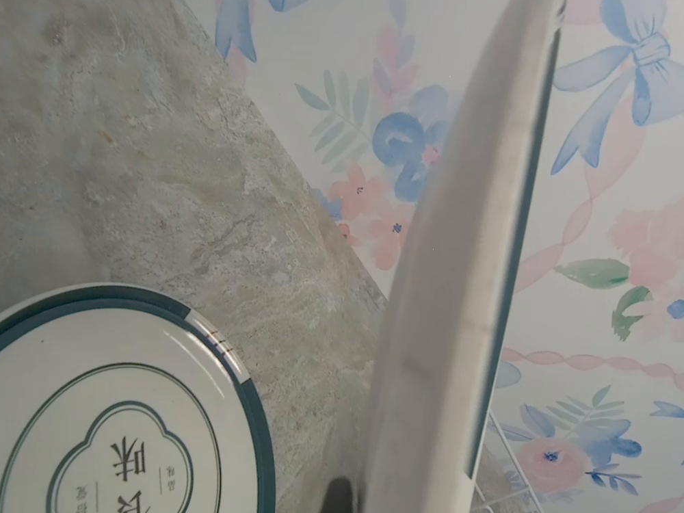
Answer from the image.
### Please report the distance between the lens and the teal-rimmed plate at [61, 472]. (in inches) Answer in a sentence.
From the lens, the teal-rimmed plate at [61, 472] is about 8.7 in away.

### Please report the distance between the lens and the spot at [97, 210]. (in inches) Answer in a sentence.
From the lens, the spot at [97, 210] is about 11.6 in away.

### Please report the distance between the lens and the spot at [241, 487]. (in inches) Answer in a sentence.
From the lens, the spot at [241, 487] is about 11.6 in away.

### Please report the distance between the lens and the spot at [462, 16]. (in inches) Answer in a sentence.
From the lens, the spot at [462, 16] is about 17.2 in away.

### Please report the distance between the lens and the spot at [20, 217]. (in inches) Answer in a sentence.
From the lens, the spot at [20, 217] is about 10.0 in away.

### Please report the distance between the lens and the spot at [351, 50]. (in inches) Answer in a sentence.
From the lens, the spot at [351, 50] is about 18.5 in away.

